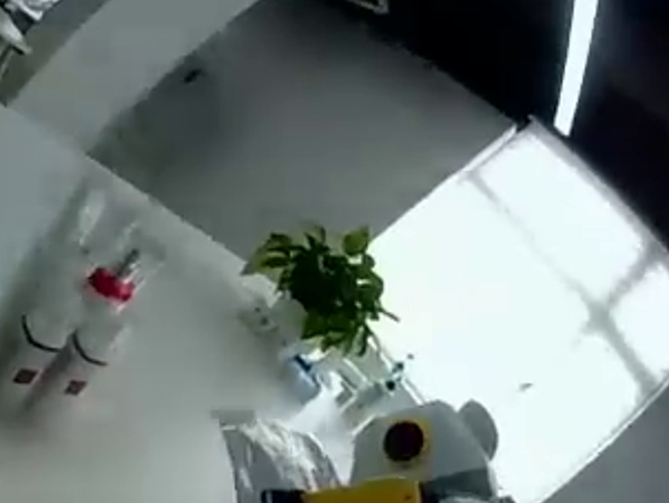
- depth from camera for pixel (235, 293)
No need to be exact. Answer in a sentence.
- In camera coordinates, pixel (235, 293) has a depth of 124 cm.
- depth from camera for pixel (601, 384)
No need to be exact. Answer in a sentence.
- In camera coordinates, pixel (601, 384) has a depth of 215 cm.
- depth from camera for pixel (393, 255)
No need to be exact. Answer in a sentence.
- In camera coordinates, pixel (393, 255) has a depth of 263 cm.
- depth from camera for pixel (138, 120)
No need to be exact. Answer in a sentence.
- In camera coordinates, pixel (138, 120) has a depth of 335 cm.
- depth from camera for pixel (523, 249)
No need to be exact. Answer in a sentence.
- In camera coordinates, pixel (523, 249) has a depth of 248 cm.
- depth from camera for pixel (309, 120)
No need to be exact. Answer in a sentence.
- In camera coordinates, pixel (309, 120) has a depth of 301 cm.
